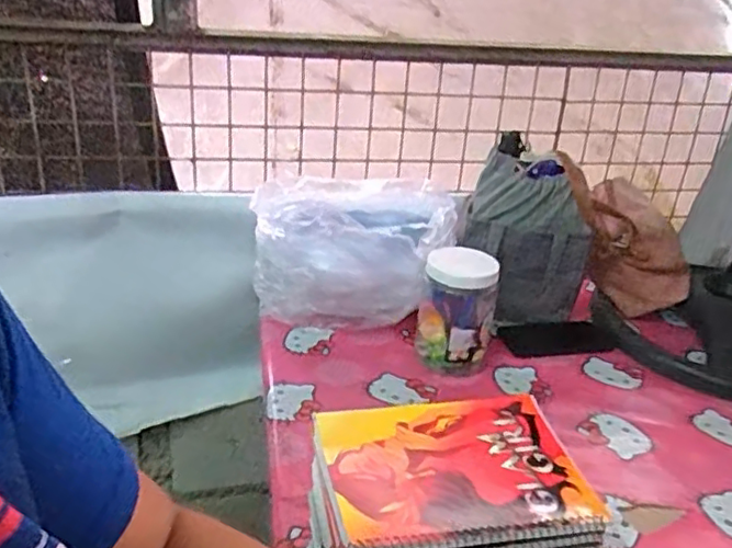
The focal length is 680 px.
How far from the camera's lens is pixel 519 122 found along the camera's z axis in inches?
45.06

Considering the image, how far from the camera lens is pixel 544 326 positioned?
1.092 m

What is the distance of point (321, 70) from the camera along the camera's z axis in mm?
1134

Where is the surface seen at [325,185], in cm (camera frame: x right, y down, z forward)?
(-6.3, -13.6, 104.6)

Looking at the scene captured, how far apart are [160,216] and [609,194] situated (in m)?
0.742

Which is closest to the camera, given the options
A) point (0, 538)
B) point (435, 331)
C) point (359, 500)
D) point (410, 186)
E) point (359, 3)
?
point (0, 538)

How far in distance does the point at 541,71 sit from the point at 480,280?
436 millimetres

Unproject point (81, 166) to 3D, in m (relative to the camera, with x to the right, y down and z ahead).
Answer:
(-0.433, -0.165, 1.032)

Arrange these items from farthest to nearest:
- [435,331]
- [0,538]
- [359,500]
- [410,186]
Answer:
[410,186]
[435,331]
[359,500]
[0,538]

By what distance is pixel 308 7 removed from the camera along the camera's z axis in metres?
1.154

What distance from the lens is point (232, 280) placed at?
1116 millimetres

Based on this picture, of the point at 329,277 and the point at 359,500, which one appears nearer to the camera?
the point at 359,500

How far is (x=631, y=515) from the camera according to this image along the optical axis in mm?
719

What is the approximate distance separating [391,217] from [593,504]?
2.020 ft

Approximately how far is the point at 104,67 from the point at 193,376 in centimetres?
51.9

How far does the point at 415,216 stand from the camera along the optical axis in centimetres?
104.8

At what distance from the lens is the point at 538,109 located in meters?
1.147

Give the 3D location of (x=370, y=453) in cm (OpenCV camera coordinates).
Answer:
(0.4, 14.5, 54.7)

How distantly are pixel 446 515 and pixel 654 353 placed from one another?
658 mm

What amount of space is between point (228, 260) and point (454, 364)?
1.338 feet

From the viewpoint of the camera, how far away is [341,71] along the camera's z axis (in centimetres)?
105.2

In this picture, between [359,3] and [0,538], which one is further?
[359,3]

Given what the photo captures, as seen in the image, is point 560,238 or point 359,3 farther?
point 359,3
